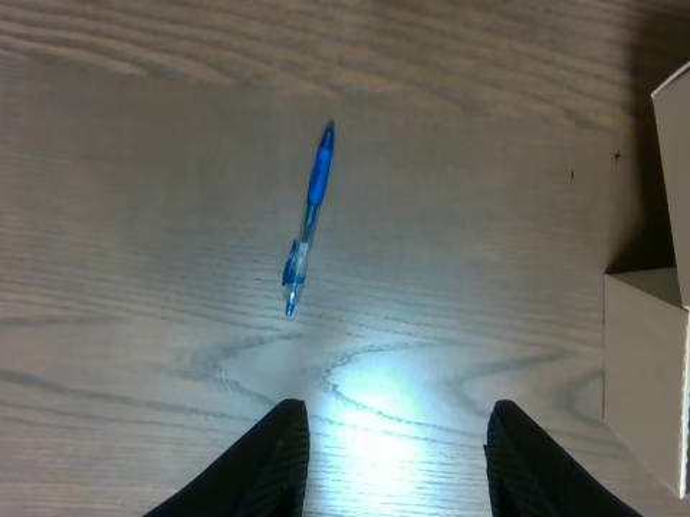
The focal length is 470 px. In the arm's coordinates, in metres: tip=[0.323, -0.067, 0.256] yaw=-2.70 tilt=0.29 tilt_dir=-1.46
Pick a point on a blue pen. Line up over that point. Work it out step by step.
Blue pen: at (296, 264)
Going straight down, the gripper lands at: (359, 240)
Offset right in the image ≈ -0.046 m
Offset up in the image ≈ -0.018 m
Image right, in the arm's axes = (cos(yaw), sin(yaw)) = (cos(-2.70), sin(-2.70)) = (-0.904, -0.427)
Image up, in the arm's axes = (-sin(yaw), cos(yaw)) = (0.427, -0.904)
Move = offset right · image right + offset up · image up = -0.046 · (-0.904, -0.427) + (-0.018) · (0.427, -0.904) = (0.034, 0.036) m
New position = tip + move = (0.323, -0.067) + (0.034, 0.036) = (0.357, -0.031) m
Length of the move = √(0.034² + 0.036²) = 0.050 m
Already lined up (within 0.02 m)? 0.050 ≥ 0.02, so no
